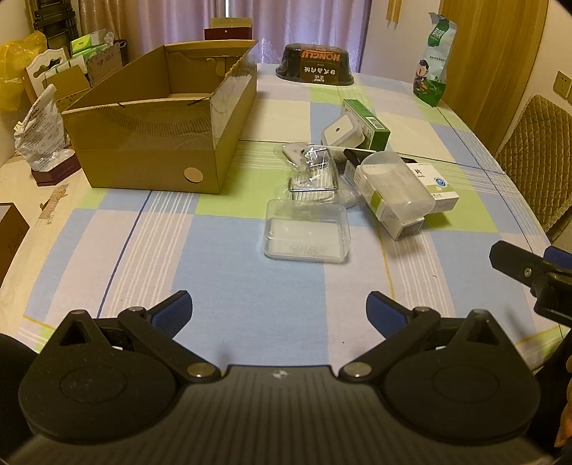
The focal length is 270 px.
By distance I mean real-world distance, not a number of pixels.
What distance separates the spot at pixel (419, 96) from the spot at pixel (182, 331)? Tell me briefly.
~79.6 cm
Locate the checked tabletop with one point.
(250, 286)
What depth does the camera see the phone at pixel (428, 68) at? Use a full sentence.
I'd need a view that shows the phone, and this one doesn't.
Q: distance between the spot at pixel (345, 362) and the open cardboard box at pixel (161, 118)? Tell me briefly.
About 29.5 cm apart.
